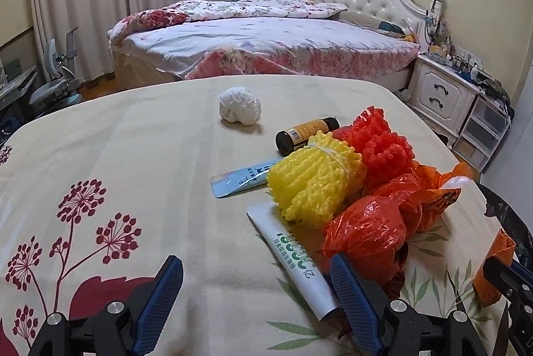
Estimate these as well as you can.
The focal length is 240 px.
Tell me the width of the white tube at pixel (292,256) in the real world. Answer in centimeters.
1.7 cm

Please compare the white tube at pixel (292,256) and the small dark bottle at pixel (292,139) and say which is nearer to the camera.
The white tube

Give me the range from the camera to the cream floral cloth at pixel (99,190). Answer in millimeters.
184 mm

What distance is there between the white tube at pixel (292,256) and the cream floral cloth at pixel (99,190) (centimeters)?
17.8 cm

